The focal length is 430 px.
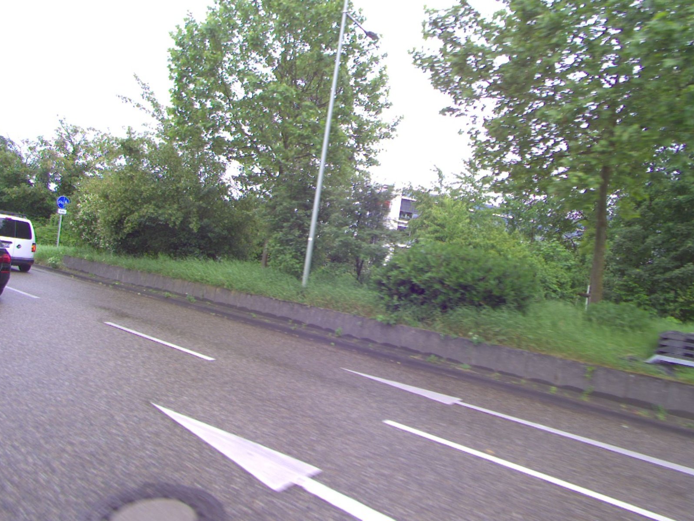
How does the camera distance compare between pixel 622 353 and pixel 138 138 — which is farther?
pixel 138 138

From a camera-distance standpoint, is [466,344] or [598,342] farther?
[466,344]

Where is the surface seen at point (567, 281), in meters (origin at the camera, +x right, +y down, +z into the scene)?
(10.37, 0.98, 19.86)

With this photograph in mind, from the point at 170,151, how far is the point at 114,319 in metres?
7.84

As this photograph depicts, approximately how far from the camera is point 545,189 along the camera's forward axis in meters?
8.85

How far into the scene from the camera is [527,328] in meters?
7.77

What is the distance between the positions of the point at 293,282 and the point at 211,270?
3.08 meters

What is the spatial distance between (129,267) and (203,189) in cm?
376

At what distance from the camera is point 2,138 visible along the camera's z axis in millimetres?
32374

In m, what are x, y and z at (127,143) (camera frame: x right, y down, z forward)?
(-7.09, -3.62, 14.08)

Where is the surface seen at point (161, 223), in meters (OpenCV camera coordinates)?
(-5.99, -1.15, 13.99)

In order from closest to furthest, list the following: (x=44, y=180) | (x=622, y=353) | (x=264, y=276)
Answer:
1. (x=622, y=353)
2. (x=264, y=276)
3. (x=44, y=180)

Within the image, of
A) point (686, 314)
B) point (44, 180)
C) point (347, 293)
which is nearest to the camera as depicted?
point (347, 293)

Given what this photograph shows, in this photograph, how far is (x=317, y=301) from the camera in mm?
10419

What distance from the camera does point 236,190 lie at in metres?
16.0

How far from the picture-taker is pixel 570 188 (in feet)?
23.4

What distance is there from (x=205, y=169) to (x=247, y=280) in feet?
18.1

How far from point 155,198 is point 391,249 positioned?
8.75 metres

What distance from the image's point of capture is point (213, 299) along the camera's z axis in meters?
12.4

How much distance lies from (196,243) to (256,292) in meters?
4.90

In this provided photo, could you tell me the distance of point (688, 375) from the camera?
253 inches

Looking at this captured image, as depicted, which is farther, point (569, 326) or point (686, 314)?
point (686, 314)

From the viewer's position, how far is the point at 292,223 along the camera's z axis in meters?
11.7
